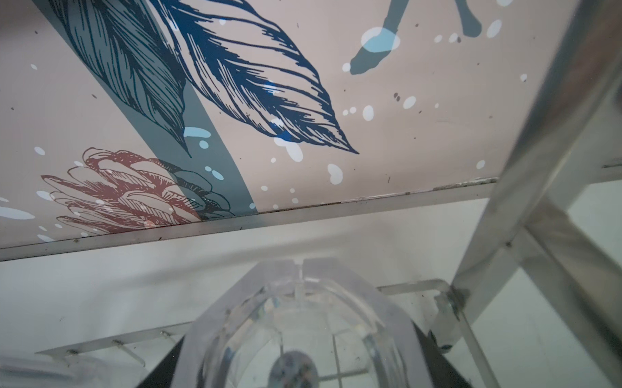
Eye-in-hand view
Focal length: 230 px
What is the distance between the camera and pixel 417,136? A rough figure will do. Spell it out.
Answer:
two hundred forty-three millimetres
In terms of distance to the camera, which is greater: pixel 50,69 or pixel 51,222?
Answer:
pixel 51,222
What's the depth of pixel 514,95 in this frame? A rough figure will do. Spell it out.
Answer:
two hundred thirteen millimetres
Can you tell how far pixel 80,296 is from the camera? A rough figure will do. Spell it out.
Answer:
two hundred sixty-nine millimetres
